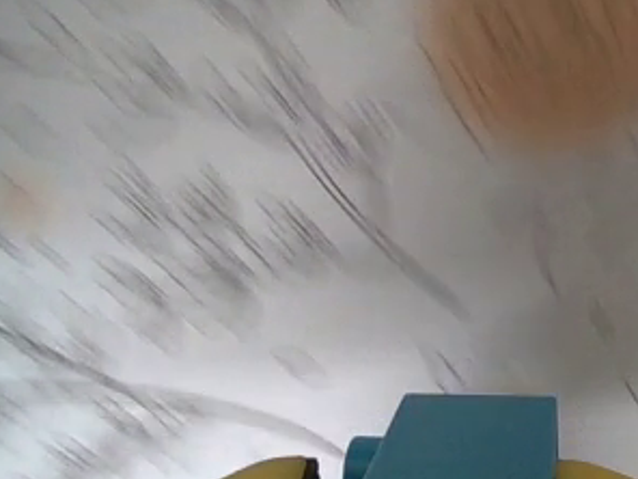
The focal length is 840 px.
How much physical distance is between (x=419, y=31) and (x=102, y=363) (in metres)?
0.08

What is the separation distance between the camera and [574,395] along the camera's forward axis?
0.13m

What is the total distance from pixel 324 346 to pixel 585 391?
0.04m

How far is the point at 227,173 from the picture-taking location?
0.14 metres

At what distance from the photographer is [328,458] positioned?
14.6 centimetres

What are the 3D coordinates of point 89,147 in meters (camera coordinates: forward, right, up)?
(0.148, -0.039, 0.016)

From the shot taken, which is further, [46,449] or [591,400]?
[46,449]

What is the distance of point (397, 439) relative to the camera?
0.292ft

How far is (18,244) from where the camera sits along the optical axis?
15.4 centimetres

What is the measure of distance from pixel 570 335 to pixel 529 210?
0.02m

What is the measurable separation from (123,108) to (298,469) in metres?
0.08

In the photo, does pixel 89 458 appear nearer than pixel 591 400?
No

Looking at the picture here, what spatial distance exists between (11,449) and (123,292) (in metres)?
0.04

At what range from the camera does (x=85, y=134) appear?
148mm

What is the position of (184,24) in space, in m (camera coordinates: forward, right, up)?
(0.141, -0.022, 0.036)

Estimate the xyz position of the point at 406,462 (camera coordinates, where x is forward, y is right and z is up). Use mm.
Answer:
(84, 9, -22)

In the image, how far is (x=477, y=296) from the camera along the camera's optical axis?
5.35 inches

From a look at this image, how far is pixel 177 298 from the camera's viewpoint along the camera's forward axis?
0.486ft

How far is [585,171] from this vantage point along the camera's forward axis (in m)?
0.13

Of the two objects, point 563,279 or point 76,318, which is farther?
point 76,318

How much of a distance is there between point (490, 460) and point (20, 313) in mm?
100
